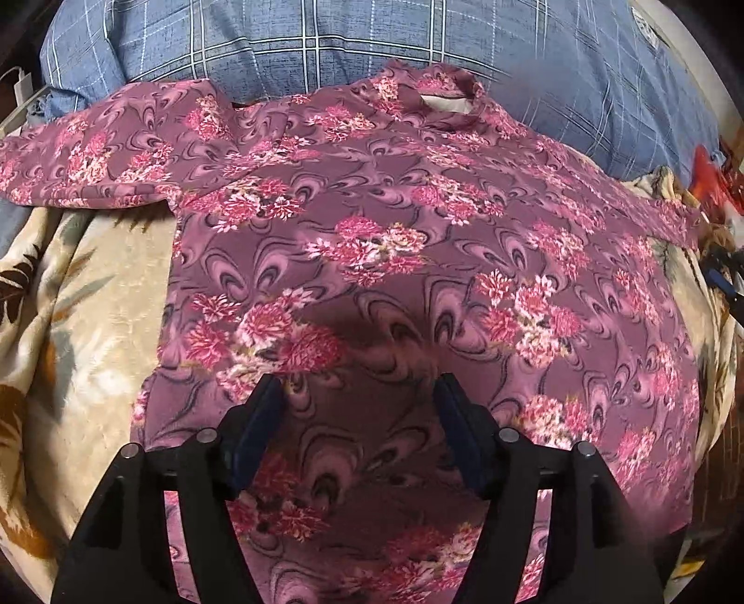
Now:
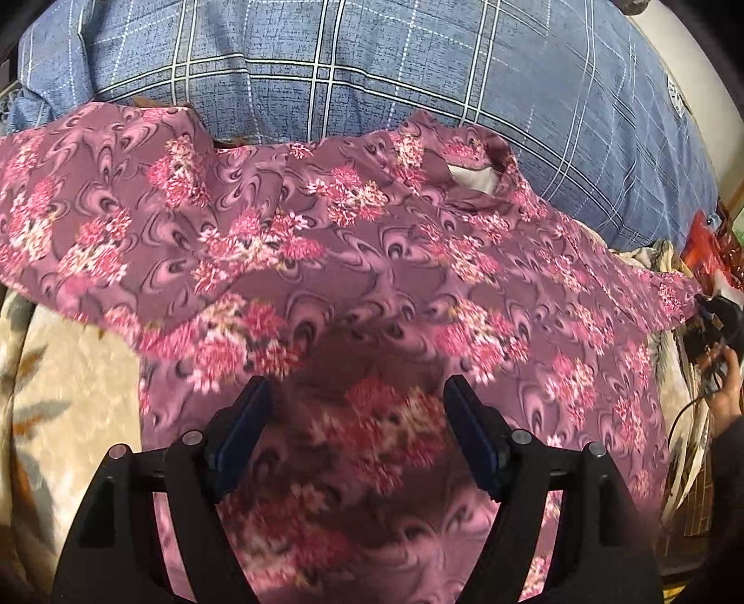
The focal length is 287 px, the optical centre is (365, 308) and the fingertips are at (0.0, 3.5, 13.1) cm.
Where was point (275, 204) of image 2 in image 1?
[282, 131]
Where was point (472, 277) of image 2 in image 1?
[446, 164]
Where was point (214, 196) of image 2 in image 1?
[235, 135]
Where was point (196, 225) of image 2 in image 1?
[223, 150]
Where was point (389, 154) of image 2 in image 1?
[370, 92]
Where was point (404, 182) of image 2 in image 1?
[386, 112]
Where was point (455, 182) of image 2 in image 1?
[430, 108]
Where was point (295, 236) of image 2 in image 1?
[299, 149]
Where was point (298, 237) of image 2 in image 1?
[301, 149]
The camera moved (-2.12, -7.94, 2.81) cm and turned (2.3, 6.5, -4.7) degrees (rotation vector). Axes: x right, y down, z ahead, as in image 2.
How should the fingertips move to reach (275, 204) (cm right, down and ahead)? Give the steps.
Match in image 1: (282, 131)
Lens distortion: too large to triangulate
Estimated depth ≈ 16.5 cm
Right of the camera ≈ -5.7 cm
Down from the camera ≈ -6.5 cm
Offset = (right, down, depth) − fingertips = (-5.7, -6.5, 16.5) − (0.0, 3.5, 13.1) = (-5.7, -10.0, 3.4) cm
Between the fingers? no
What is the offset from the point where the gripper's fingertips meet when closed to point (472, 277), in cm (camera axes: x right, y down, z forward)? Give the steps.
Match in image 1: (446, 164)
Lens distortion: too large to triangulate
Estimated depth ≈ 18.1 cm
Right of the camera ≈ 7.1 cm
Down from the camera ≈ -2.1 cm
Offset = (right, down, depth) − fingertips = (7.1, -2.1, 18.1) − (0.0, 3.5, 13.1) = (7.1, -5.6, 5.0) cm
Between the fingers? no
